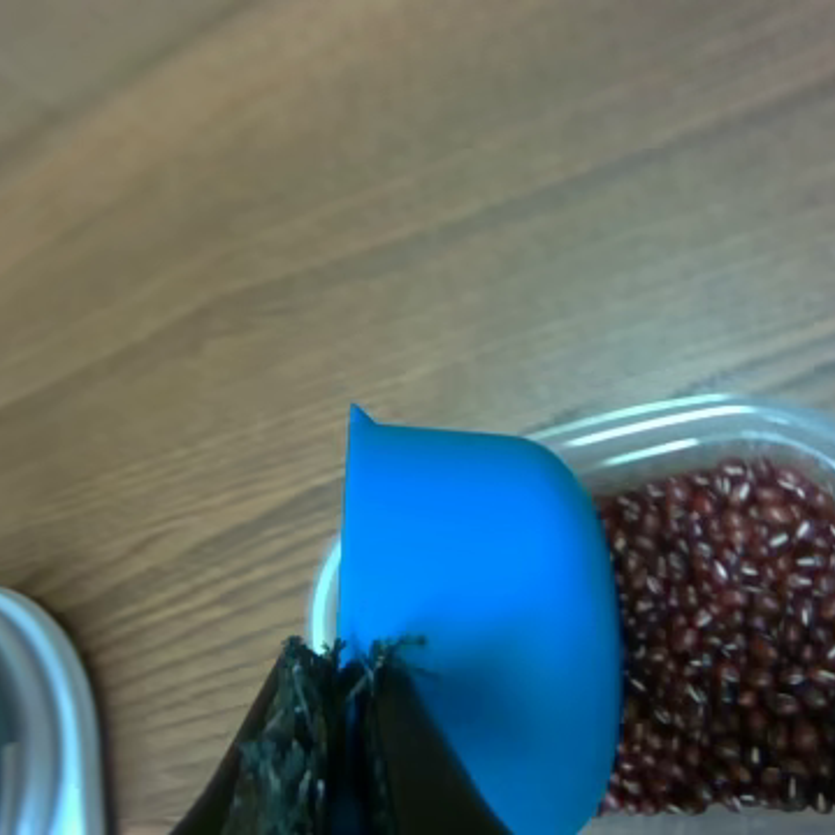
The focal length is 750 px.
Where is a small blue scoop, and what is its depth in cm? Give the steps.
Position in the image: (474, 571)
Edge pixels: (339, 621), (615, 621)
Apparent size = 615 − 339 = 276 px
Actual size ≈ 4.5 cm
Depth = focal length × actual size / apparent size = 750 × 4.5 / 276 = 12.2 cm
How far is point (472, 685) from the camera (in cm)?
11.0
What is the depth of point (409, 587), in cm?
11.6
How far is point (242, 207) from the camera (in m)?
0.360
